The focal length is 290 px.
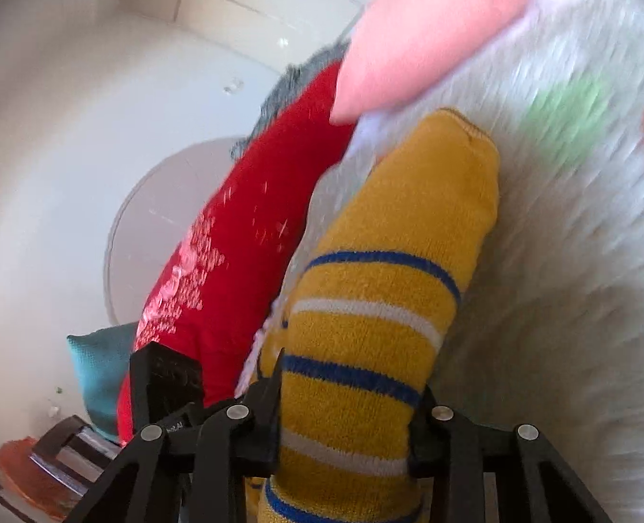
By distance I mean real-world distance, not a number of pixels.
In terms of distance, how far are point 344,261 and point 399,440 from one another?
0.182 ft

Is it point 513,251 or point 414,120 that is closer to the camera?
point 513,251

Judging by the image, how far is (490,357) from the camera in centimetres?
12.6

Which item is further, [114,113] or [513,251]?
[114,113]

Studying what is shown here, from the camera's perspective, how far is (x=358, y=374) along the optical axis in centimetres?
7.3

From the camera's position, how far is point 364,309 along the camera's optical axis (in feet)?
0.26

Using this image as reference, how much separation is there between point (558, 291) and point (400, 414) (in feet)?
0.33

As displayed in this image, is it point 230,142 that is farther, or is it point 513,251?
point 230,142

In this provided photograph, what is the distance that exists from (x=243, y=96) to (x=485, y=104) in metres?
1.96

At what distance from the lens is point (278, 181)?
0.55 meters

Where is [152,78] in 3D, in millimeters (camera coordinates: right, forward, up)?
(-1177, 1489, 1276)

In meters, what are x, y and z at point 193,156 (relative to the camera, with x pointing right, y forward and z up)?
(-0.731, 1.482, 0.601)

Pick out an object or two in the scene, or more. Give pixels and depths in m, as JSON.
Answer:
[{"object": "red pillow", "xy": [244, 237], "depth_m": 0.510}, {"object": "teal cushion", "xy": [97, 371], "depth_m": 0.535}]

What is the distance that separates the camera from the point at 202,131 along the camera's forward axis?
1.58 m

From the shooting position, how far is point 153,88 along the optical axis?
1.48 m

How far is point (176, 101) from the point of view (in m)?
1.54

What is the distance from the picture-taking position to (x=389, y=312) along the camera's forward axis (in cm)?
7.8

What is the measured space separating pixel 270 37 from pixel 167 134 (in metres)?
1.03
